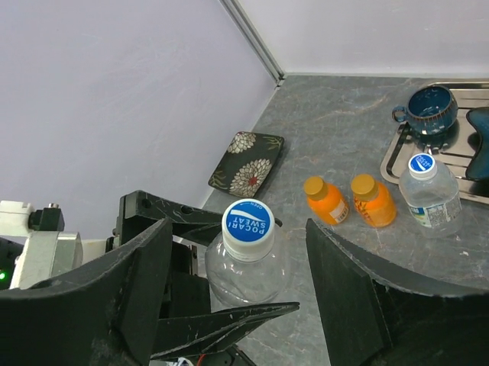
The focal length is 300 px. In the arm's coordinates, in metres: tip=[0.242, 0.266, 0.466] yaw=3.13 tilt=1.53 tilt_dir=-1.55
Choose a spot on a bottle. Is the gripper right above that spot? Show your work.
Bottle: at (429, 186)
Spot straight below the gripper: (258, 239)
Gap right in the image: about 0.104 m
Gap up in the image: about 0.154 m
Image right, in the arm's axes = (cos(yaw), sin(yaw)) = (cos(3.13), sin(3.13)) = (-1.000, 0.012)
Image up, in the arm's axes = (-sin(yaw), cos(yaw)) = (-0.012, -1.000)
Move = gap right * image right + gap up * image up = 0.104 * (-1.000, 0.012) + 0.154 * (-0.012, -1.000) = (-0.106, -0.153) m
New position = tip + move = (0.242, 0.266) + (-0.106, -0.153) = (0.136, 0.113) m
Distance to move = sqrt((-0.106)^2 + (-0.153)^2) = 0.186 m
Lined up (within 0.02 m)? 0.186 >= 0.02, so no
